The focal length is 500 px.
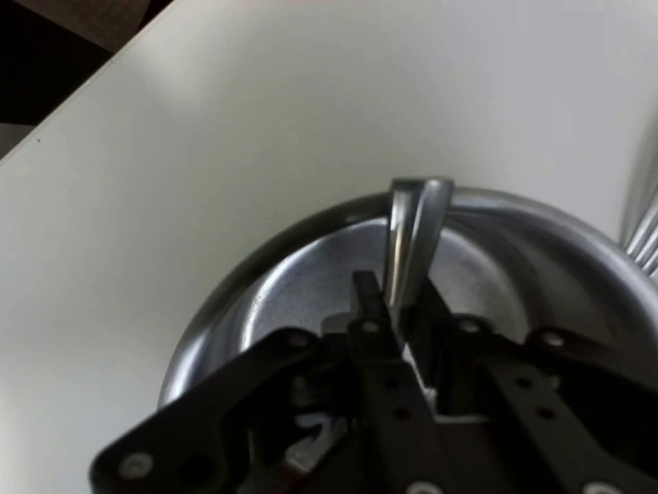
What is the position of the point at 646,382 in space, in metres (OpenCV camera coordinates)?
(0.065, 0.028, 0.108)

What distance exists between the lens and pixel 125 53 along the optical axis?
0.659 feet

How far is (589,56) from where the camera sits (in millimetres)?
207

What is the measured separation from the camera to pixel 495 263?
20.7cm

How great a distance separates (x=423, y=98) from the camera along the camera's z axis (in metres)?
0.208

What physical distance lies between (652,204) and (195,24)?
0.659 ft

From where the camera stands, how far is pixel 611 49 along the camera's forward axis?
0.207 m

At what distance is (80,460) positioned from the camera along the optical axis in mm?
231

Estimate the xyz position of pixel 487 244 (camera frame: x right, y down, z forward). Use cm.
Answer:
(6.3, -0.1, 20.4)

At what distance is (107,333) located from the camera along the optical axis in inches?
8.67

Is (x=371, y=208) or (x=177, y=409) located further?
(x=371, y=208)

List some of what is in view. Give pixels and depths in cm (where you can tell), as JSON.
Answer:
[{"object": "silver spoon", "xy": [417, 219], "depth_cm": 14.2}, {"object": "silver pot", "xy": [571, 275]}]

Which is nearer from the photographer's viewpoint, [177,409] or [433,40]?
[177,409]

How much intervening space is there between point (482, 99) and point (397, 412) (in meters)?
0.157

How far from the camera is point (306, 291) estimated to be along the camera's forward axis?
0.697 feet

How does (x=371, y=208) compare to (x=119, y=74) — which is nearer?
(x=371, y=208)

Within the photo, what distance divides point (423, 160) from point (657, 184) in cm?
9.6

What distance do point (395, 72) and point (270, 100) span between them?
52 mm
